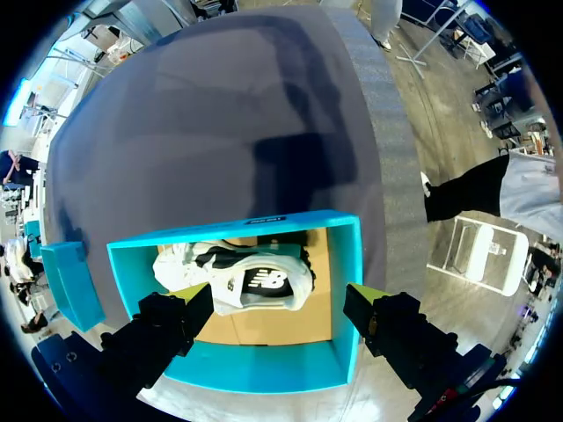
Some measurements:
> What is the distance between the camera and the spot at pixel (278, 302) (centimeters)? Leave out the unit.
24.7
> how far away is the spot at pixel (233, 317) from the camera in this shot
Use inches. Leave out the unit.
13.6
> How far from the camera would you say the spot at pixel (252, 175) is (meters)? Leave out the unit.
0.325
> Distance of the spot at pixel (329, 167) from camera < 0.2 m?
no
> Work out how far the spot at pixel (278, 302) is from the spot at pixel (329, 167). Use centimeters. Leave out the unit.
24.2
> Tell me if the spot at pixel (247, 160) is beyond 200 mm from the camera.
yes
